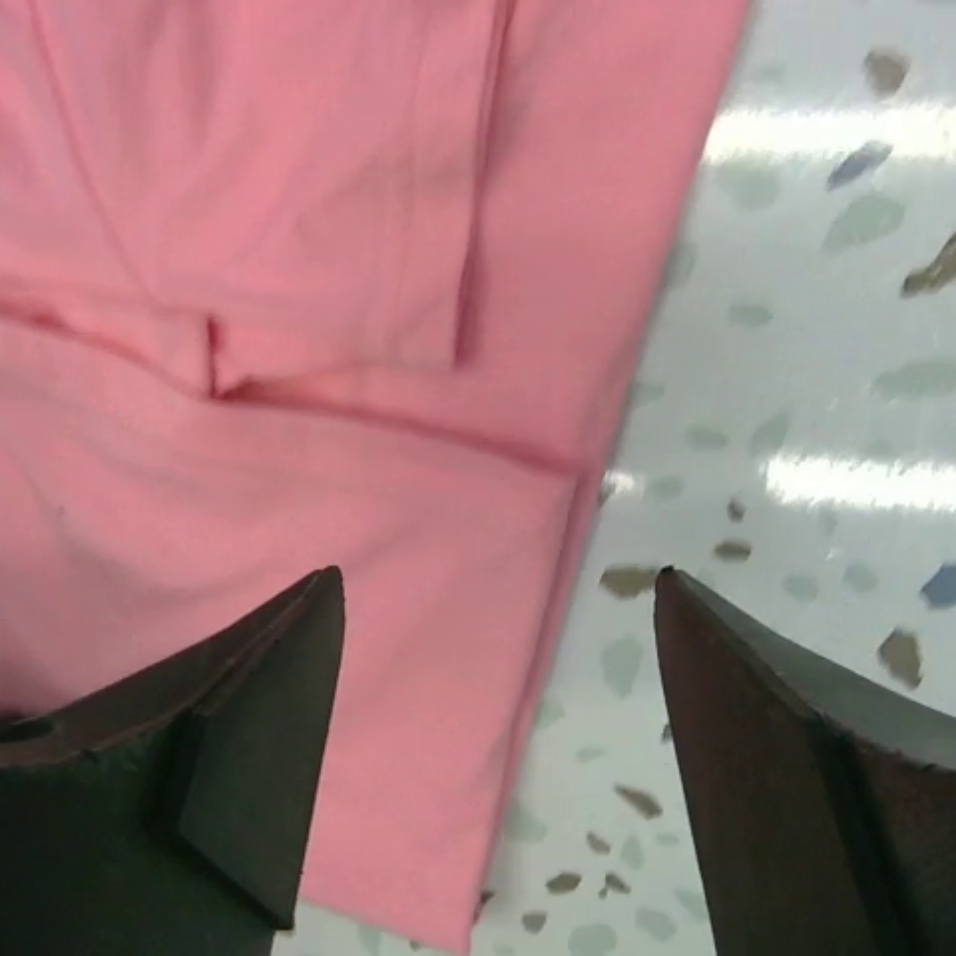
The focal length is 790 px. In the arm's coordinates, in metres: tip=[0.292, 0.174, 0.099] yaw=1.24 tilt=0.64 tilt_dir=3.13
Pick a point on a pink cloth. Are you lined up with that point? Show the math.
Pink cloth: pixel (309, 267)
Going straight down, the gripper lands at: (568, 470)
Gap right in the picture ≈ -0.077 m
Gap up in the picture ≈ 0.058 m
Picture right, in the arm's axes = (cos(yaw), sin(yaw)) = (cos(1.24), sin(1.24)) = (0.325, 0.946)
Picture up, in the arm's axes = (-sin(yaw), cos(yaw)) = (-0.946, 0.325)
Move = gap right × picture right + gap up × picture up = -0.077 × (0.325, 0.946) + 0.058 × (-0.946, 0.325) = (-0.080, -0.054) m
New position = tip + move = (0.292, 0.174) + (-0.080, -0.054) = (0.212, 0.120) m
Length of the move = √((-0.080)² + (-0.054)²) = 0.097 m
Lined up (within 0.02 m)? 0.097 ≥ 0.02, so no
